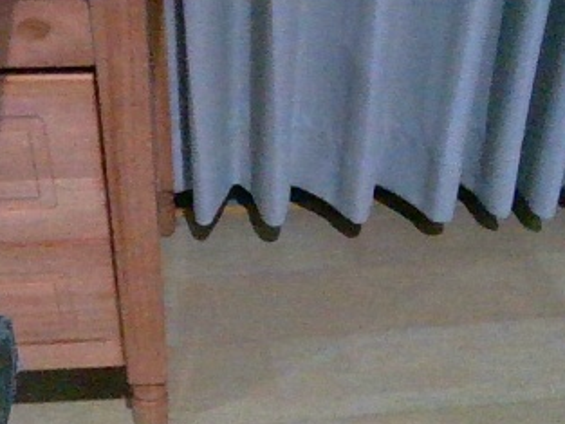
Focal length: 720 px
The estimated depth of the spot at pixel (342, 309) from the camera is 94.3 centimetres.
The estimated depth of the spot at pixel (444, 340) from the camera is 90.6 centimetres.
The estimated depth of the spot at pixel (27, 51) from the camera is 48.9 centimetres.
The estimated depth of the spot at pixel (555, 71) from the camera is 91.4 centimetres.
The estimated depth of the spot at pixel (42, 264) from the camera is 58.1 centimetres.
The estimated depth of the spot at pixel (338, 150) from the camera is 95.1 centimetres.
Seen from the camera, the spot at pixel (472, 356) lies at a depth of 88.4 centimetres.
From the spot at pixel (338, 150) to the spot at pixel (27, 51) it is 52.7 centimetres.
